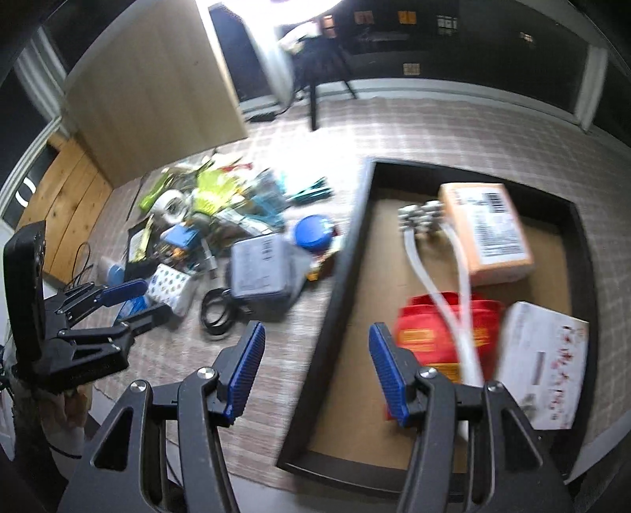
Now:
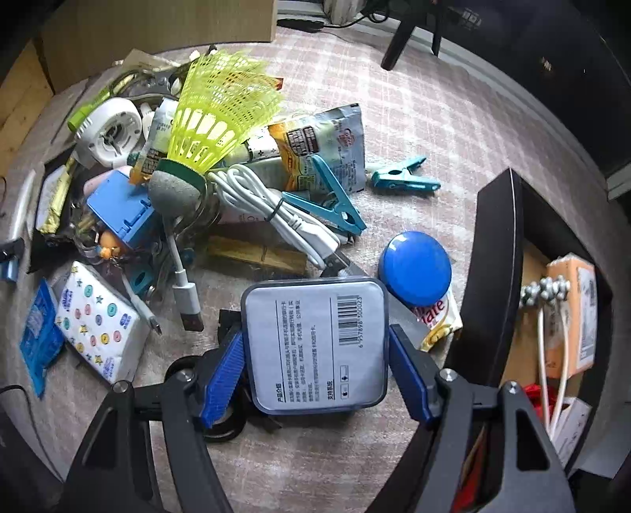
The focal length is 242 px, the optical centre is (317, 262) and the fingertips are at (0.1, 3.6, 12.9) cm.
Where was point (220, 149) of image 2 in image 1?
[218, 204]
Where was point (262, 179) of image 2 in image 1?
[239, 212]
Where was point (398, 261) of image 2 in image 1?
[300, 230]
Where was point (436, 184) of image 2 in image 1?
[328, 189]
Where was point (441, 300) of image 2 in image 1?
[330, 244]
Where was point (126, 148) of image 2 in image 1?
[180, 215]
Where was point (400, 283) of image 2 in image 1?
[301, 240]
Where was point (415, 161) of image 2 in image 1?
[319, 181]
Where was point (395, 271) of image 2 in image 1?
[298, 235]
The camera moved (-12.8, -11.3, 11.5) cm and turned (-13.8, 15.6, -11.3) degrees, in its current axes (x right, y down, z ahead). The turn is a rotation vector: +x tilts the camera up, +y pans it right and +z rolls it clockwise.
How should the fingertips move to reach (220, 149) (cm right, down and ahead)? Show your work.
Same point in image 1: (218, 204)
Lens distortion: too large to triangulate
Estimated depth ≈ 9.9 cm
Right of the camera ≈ -4.6 cm
Down from the camera ≈ -5.4 cm
From the fingertips = (right, down, depth) - fingertips = (-4.6, -5.4, 9.9) - (0.1, 3.6, 12.9) = (-4.7, -9.0, -3.0) cm
Would the fingertips close on that exact spot? no
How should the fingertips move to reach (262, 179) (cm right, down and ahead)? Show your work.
Same point in image 1: (239, 212)
Lens distortion: small
Corrected for the turn = (239, 212) rotated by (13.8, -15.6, 11.3) degrees = (166, 108)
Disparity in x = 166 - 262 = -96 px
Pixels from centre = 166 - 317 = -151 px
Depth = (focal length * move right - pixels from centre * move ahead) / disparity = (242 * (-12.8) - (-151) * 11.5) / (-96) = (-3097.6 - (-1736.5)) / (-96) = -1361.1 / (-96) = 14.2 cm
Right of the camera ≈ -3.4 cm
Down from the camera ≈ -5.1 cm
From the fingertips = (right, down, depth) - fingertips = (-3.4, -5.1, 14.2) - (0.1, 3.6, 12.9) = (-3.5, -8.7, 1.3) cm
Would the fingertips close on that exact spot? no
